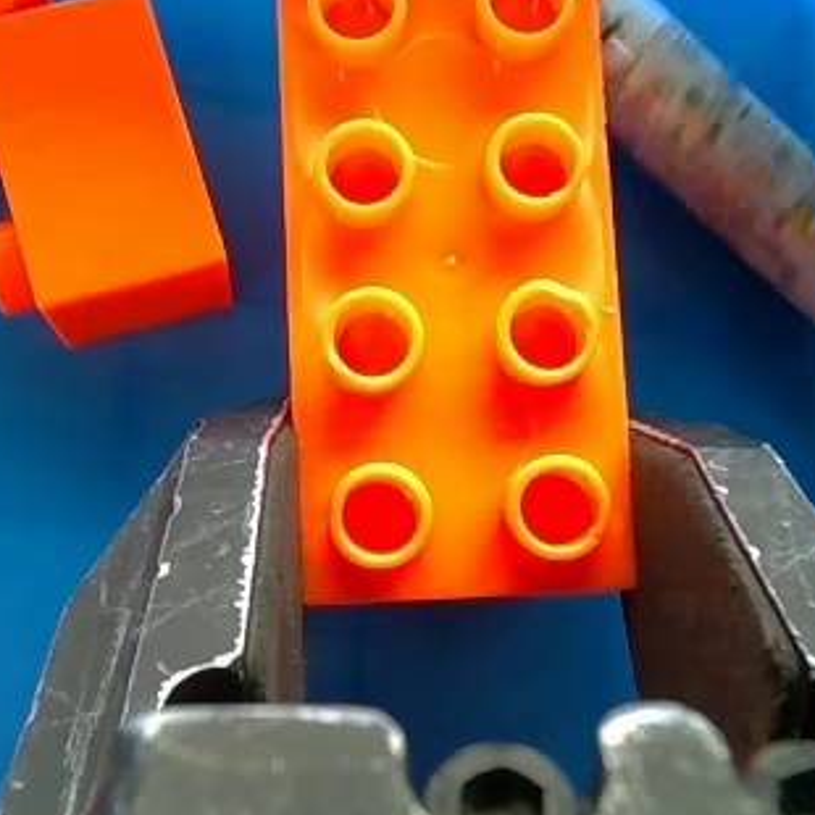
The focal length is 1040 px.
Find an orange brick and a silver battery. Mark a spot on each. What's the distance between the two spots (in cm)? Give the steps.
Orange brick: pixel (453, 287), depth ≈ 9.3 cm
Silver battery: pixel (692, 122), depth ≈ 12.2 cm
Difference in the image plane ≈ 3.8 cm
Depth difference = 12.2 − 9.3 = 2.9 cm
Total distance = √(difference in the image plane² + depth difference²) = √(3.8² + 2.9²) = 4.8 cm
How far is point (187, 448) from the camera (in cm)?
8.1
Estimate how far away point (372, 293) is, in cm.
8.9
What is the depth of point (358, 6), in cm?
9.6
